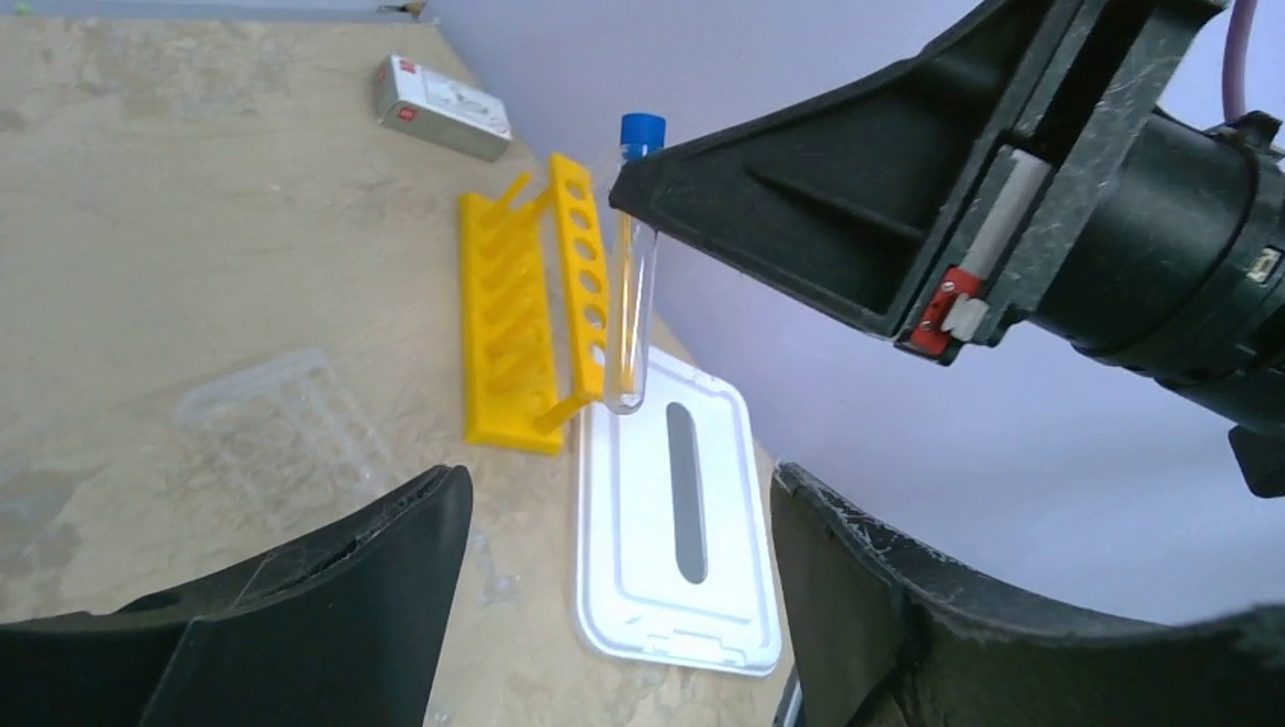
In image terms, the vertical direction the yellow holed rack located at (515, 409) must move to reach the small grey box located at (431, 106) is up.
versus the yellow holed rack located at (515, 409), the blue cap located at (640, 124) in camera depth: closer
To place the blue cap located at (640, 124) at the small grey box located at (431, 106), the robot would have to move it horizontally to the left in the image.
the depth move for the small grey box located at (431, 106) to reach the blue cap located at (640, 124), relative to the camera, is closer
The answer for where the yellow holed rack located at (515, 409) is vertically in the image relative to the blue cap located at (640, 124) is down.
